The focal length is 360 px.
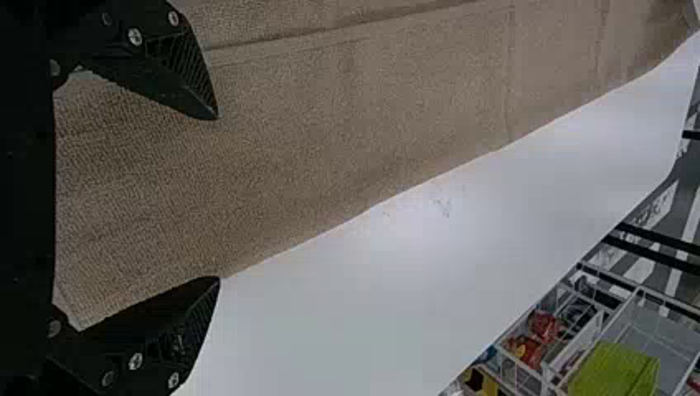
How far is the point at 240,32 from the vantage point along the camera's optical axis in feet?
0.728

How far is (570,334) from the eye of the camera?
210.1 cm

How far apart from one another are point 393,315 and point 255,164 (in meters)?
0.242

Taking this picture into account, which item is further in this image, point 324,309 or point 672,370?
point 672,370

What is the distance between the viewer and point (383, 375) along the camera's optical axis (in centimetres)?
42.0

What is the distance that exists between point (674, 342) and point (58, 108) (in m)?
2.621

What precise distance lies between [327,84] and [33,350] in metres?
0.218

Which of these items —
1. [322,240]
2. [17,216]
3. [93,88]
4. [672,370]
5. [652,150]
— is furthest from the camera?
[672,370]

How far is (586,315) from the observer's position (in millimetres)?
2137

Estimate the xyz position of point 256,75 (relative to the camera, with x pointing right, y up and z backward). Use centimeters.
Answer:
(-6.4, 7.9, -23.3)

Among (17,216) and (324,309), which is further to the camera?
(324,309)

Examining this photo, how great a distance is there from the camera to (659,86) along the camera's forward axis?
0.621m

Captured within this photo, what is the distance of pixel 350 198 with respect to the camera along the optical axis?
30.2 centimetres

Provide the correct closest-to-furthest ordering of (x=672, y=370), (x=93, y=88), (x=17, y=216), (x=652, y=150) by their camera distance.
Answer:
(x=17, y=216), (x=93, y=88), (x=652, y=150), (x=672, y=370)

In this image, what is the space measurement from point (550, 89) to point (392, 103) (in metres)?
0.241

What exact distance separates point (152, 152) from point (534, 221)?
488 millimetres

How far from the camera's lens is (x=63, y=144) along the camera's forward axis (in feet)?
0.614

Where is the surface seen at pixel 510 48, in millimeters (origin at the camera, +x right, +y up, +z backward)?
(158, 151, -363)

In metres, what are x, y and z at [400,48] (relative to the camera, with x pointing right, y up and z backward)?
(0.036, 0.119, -0.289)

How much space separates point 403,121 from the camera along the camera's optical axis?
31.2 cm

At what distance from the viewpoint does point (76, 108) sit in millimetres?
187

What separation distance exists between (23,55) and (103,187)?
0.130 meters

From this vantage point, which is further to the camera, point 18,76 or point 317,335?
point 317,335
